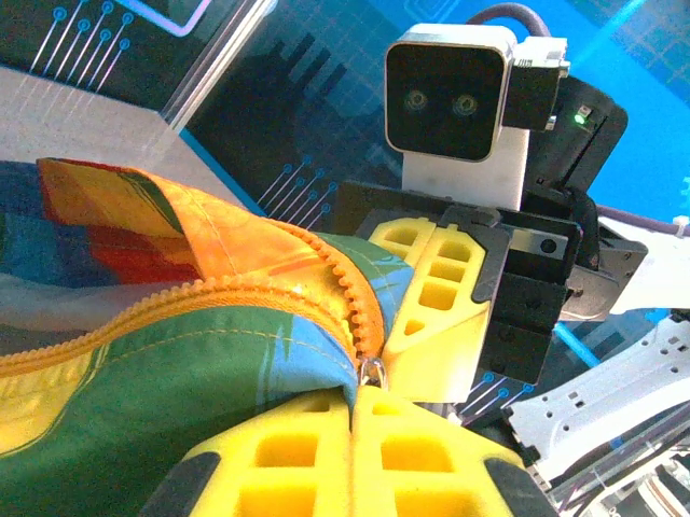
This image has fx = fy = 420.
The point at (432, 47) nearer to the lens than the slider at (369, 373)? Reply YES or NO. NO.
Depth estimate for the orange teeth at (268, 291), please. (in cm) Around 8.6 centimetres.
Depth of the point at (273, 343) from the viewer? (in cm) Around 7.7 centimetres.
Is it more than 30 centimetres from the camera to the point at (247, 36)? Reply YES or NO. YES.
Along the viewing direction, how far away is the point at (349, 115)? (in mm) Around 783 millimetres.
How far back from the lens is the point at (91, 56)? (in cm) Around 66.0 centimetres.
